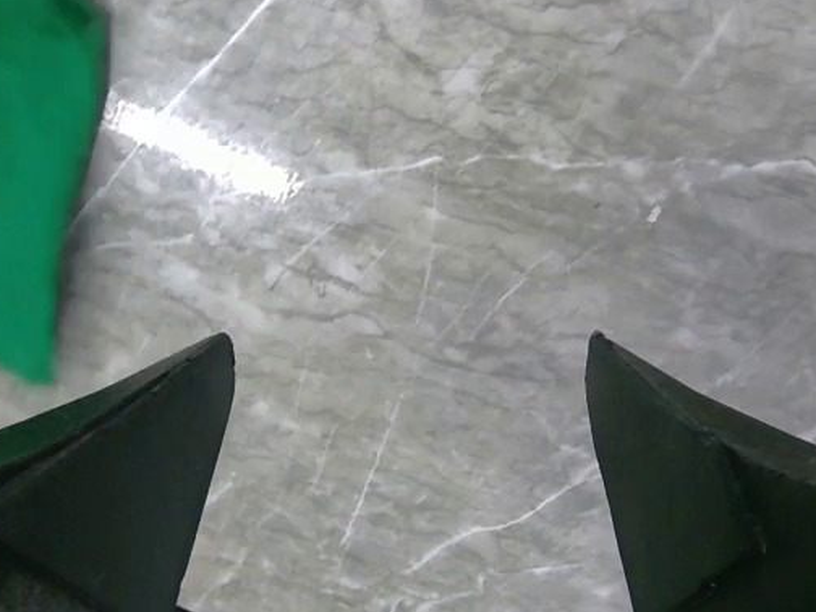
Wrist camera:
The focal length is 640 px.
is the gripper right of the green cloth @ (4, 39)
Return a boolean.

true

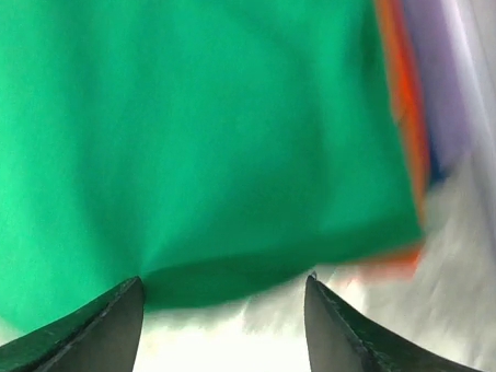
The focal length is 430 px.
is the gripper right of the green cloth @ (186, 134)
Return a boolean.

true

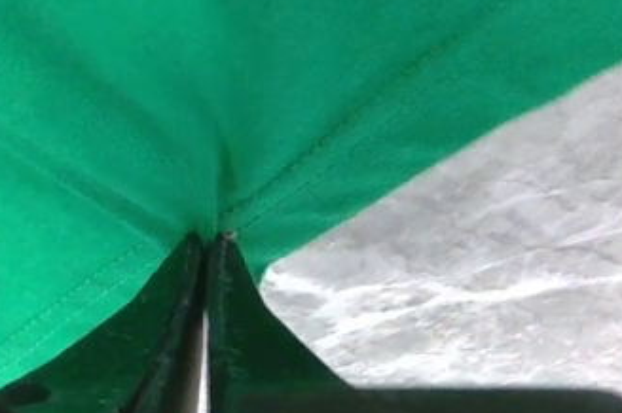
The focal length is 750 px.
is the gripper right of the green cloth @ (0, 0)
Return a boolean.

true

